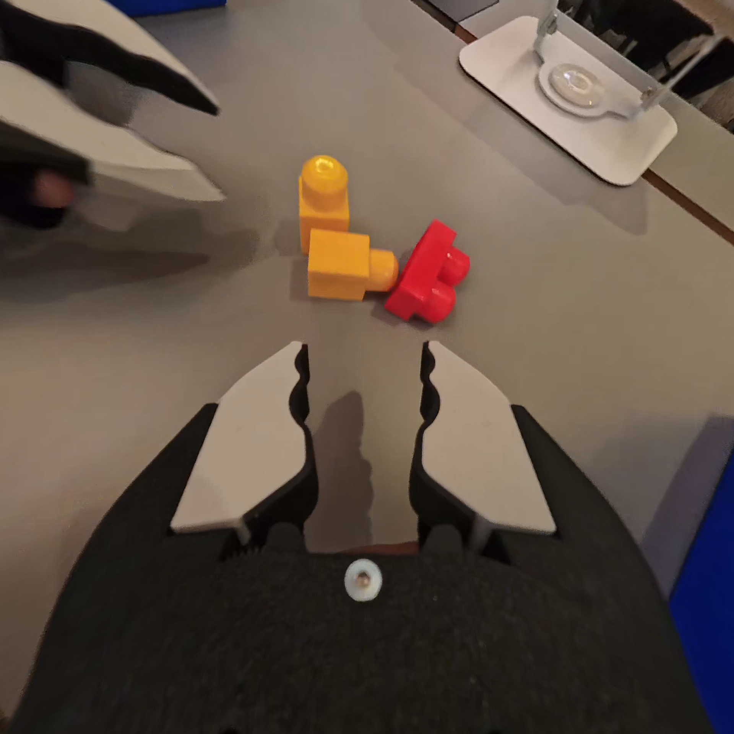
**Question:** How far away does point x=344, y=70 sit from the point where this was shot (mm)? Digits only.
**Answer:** 294

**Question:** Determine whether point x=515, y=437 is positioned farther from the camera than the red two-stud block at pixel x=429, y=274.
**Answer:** no

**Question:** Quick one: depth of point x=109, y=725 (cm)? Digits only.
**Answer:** 4

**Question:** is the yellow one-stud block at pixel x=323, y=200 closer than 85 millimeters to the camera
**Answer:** no

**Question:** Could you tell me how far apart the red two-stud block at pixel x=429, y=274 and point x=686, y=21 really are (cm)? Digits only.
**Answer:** 167

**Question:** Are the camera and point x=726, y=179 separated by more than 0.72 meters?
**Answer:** no

